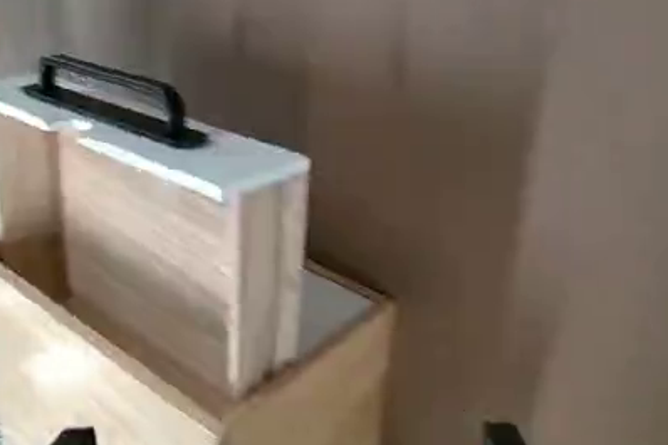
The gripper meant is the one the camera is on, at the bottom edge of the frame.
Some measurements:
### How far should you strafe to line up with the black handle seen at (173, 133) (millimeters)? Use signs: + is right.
-98

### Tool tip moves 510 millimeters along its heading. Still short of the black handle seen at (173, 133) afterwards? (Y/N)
N

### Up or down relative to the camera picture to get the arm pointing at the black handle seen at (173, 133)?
up

